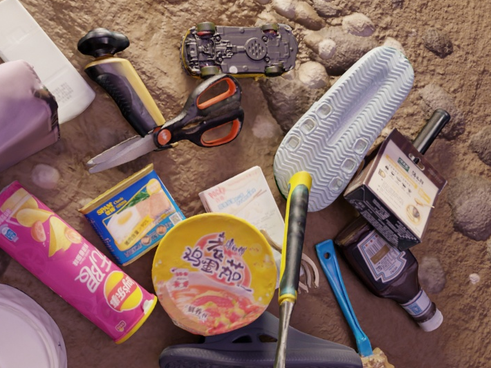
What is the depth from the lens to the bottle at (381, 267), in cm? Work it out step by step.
Edges: (334, 238), (443, 318)
Physical size across the view ≈ 19.0 cm
Size in pixels = √((443 - 334)² + (318 - 238)²) = 135 px
Focal length ≈ 630 px
Distance = focal length · physical size / size in pixels = 630 · 19.0 / 135 = 88.7 cm
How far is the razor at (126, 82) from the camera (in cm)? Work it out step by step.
Edges: (94, 28), (143, 136)
Physical size across the view ≈ 14.4 cm
Size in pixels = √((143 - 94)² + (136 - 28)²) = 119 px
Distance = focal length · physical size / size in pixels = 630 · 14.4 / 119 = 76.2 cm
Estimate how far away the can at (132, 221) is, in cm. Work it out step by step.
Edges: (101, 239), (170, 193)
Physical size across the view ≈ 9.9 cm
Size in pixels = √((170 - 101)² + (239 - 193)²) = 83 px
Distance = focal length · physical size / size in pixels = 630 · 9.9 / 83 = 75.1 cm
